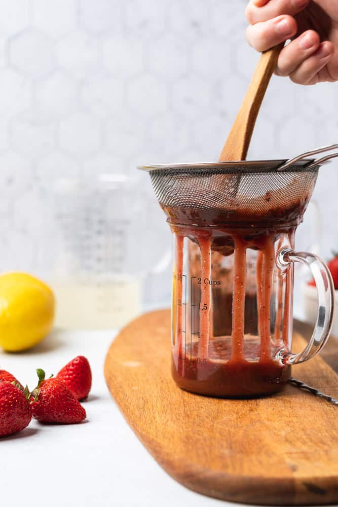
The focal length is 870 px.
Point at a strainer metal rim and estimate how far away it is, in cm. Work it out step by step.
Pixel: (234, 166)
Opposite edges: (137, 168), (319, 165)
Size in pixels = sqrt((319 - 137)^2 + (168 - 165)^2) = 182 px
Real size ≈ 13.7 cm
Distance from the camera = focal length * real size / size in pixels = 870 * 13.7 / 182 = 65.5 cm
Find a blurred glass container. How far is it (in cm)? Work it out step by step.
Pixel: (94, 250)
Opposite edges: (89, 180), (98, 327)
Size in pixels = sqrt((98 - 89)^2 + (327 - 180)^2) = 147 px
Real size ≈ 17.7 cm
Distance from the camera = focal length * real size / size in pixels = 870 * 17.7 / 147 = 104.8 cm
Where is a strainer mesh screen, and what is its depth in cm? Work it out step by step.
Pixel: (233, 187)
Opposite edges: (154, 187), (313, 187)
Size in pixels = 313 - 154 = 159 px
Real size ≈ 12.3 cm
Distance from the camera = focal length * real size / size in pixels = 870 * 12.3 / 159 = 67.3 cm
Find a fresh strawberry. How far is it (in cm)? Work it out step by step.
Pixel: (55, 402)
Opposite edges: (37, 387), (80, 422)
Size in pixels = sqrt((80 - 37)^2 + (422 - 387)^2) = 55 px
Real size ≈ 4.3 cm
Distance from the camera = focal length * real size / size in pixels = 870 * 4.3 / 55 = 68.0 cm
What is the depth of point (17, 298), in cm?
89.0
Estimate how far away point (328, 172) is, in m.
1.292
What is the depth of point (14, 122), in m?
1.221
